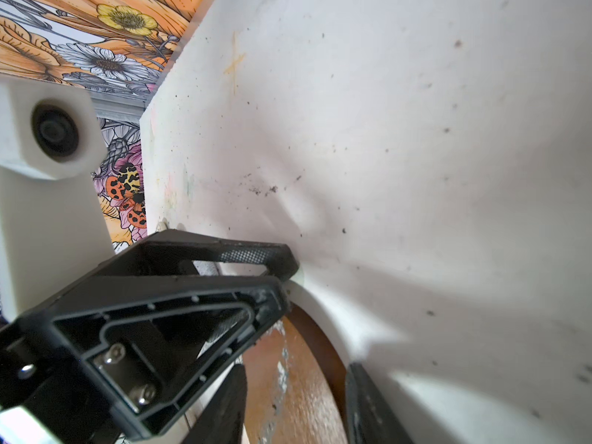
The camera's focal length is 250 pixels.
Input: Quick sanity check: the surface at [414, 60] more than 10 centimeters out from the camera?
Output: no
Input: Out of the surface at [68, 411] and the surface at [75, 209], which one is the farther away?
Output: surface at [75, 209]
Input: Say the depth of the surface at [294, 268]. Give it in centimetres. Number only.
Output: 12
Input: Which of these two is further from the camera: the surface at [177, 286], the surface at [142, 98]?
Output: surface at [142, 98]
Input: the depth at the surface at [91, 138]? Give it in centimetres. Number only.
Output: 11
